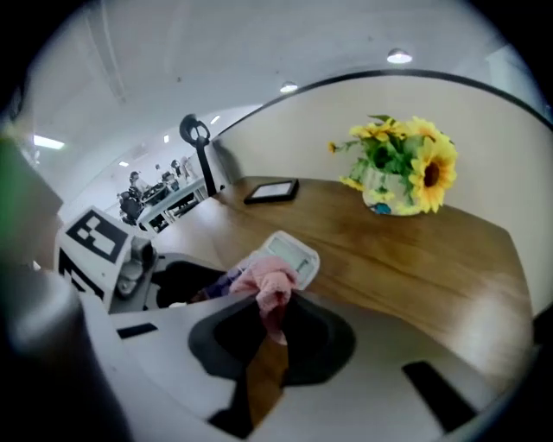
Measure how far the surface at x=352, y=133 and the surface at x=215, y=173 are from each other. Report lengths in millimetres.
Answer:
1019 mm or so.
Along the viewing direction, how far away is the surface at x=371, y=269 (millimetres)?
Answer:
149 mm.
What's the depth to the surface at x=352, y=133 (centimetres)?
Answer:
The surface at x=352, y=133 sits about 19.4 cm away.
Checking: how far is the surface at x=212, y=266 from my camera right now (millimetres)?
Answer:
It's roughly 189 mm from the lens.
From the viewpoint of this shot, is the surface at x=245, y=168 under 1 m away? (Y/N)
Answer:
Y.
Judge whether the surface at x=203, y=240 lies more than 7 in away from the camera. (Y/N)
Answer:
Y.
